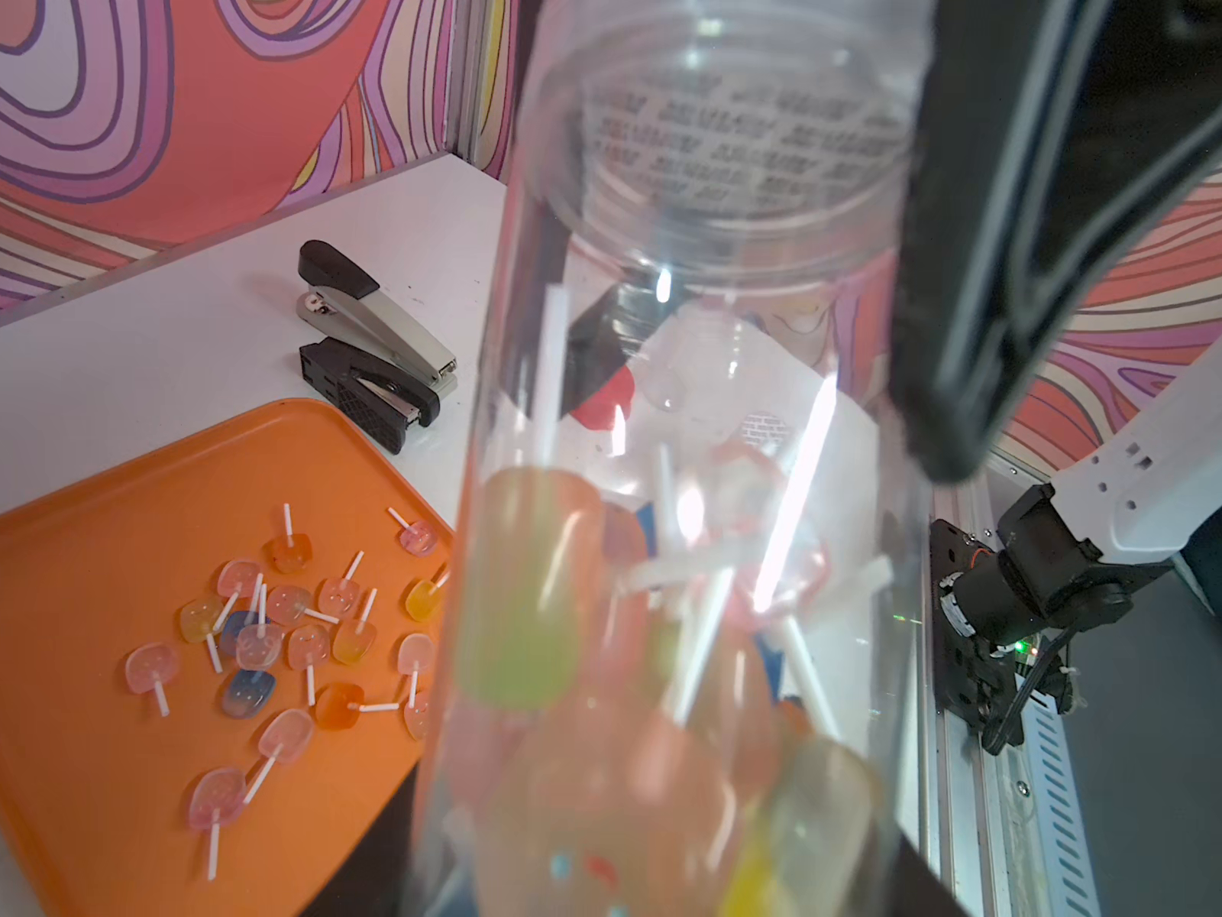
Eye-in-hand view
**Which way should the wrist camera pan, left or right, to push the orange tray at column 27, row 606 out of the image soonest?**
right

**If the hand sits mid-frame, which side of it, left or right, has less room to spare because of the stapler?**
left

